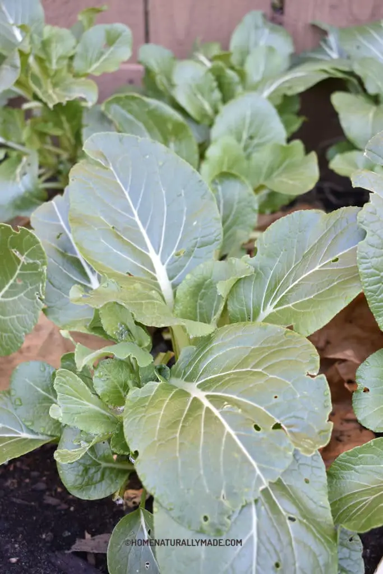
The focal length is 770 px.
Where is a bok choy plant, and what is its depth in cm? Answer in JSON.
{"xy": [230, 109], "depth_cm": 94.7}
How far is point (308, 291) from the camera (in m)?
0.724
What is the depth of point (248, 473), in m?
0.619
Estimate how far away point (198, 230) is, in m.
0.795
